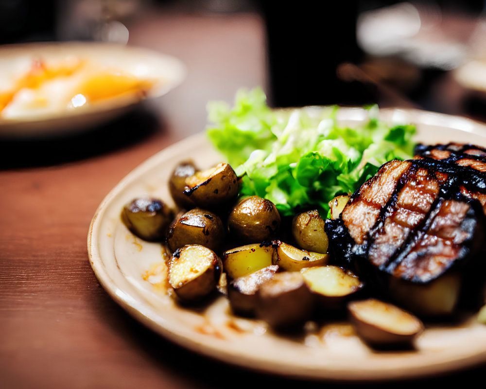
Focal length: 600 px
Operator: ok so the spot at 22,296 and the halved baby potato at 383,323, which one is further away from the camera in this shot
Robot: spot at 22,296
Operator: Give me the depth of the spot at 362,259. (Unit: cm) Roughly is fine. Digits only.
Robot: 32
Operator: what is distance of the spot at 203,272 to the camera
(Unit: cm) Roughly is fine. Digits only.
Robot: 32
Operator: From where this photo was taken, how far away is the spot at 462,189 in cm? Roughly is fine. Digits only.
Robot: 33
